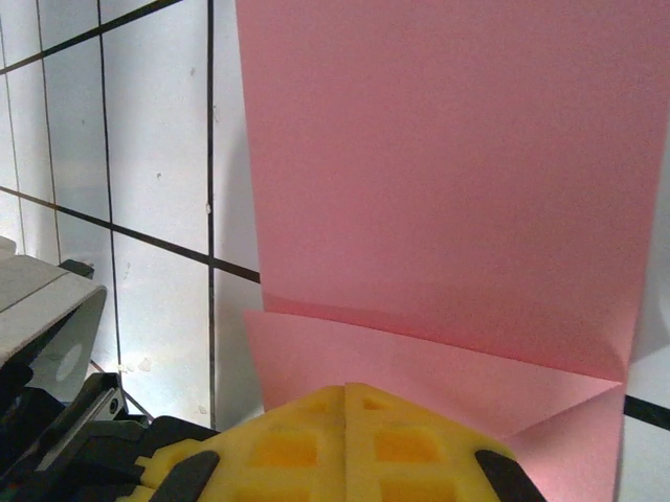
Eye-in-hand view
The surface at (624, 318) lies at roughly 7.5 centimetres from the camera.
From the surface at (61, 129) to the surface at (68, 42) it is 5.4 centimetres.
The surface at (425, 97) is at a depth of 9.5 centimetres.
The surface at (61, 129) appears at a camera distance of 26.3 centimetres.
